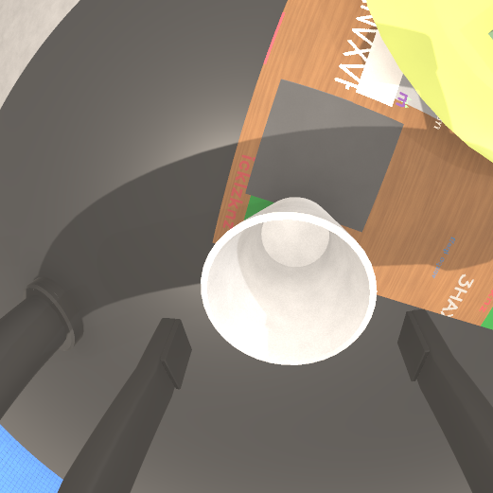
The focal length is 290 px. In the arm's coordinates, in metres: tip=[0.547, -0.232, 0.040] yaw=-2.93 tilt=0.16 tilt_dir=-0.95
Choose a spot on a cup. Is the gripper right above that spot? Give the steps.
Cup: at (289, 285)
Where the gripper would land: (299, 259)
Gap right in the picture ~ -0.006 m
Gap up in the picture ~ -0.009 m
Picture right, in the arm's axes = (cos(yaw), sin(yaw)) = (cos(-2.93), sin(-2.93)) = (-0.978, -0.210)
Picture up, in the arm's axes = (-sin(yaw), cos(yaw)) = (0.210, -0.978)
Move = gap right * picture right + gap up * picture up = -0.006 * (-0.978, -0.210) + (-0.009) * (0.210, -0.978) = (0.004, 0.010) m
Target = tip + move = (0.547, -0.232) + (0.004, 0.010) = (0.551, -0.222) m
Length of the move = sqrt(0.004**2 + 0.010**2) = 0.011 m
Lined up (within 0.02 m)? 0.011 < 0.02, so yes
